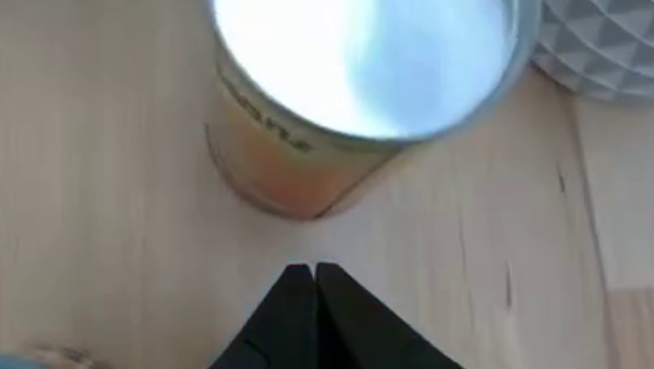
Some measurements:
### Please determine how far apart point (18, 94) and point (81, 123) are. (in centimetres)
about 3.0 centimetres

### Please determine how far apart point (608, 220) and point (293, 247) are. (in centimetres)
about 14.6 centimetres

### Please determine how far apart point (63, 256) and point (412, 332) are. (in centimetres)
about 19.4 centimetres

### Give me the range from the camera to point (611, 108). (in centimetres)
about 29.8 centimetres

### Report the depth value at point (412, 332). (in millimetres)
about 80 millimetres

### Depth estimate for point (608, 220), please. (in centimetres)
about 28.5 centimetres

